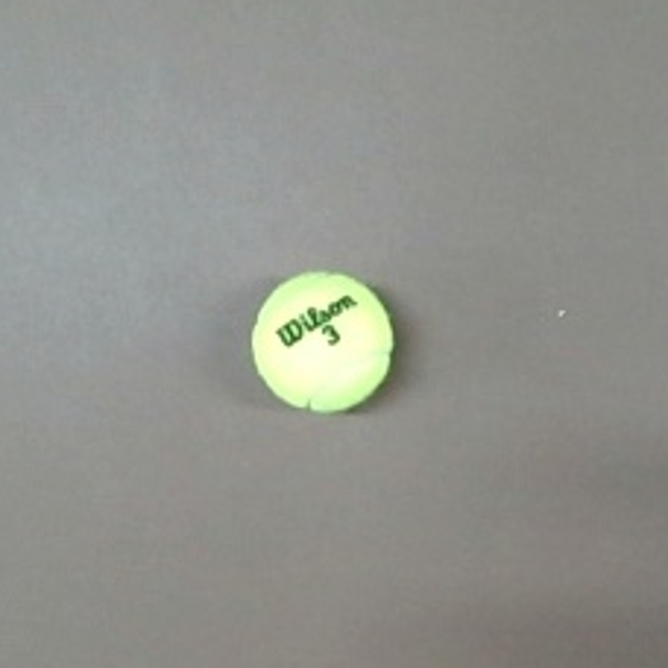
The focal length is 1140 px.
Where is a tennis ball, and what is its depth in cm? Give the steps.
Pixel: (326, 329)
Edges: (253, 342), (391, 342)
Apparent size = 391 - 253 = 138 px
True size ~ 6.6 cm
Depth = focal length * true size / apparent size = 1140 * 6.6 / 138 = 54.5 cm
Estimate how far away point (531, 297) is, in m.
0.588
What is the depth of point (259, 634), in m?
0.621
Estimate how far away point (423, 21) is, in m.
0.571
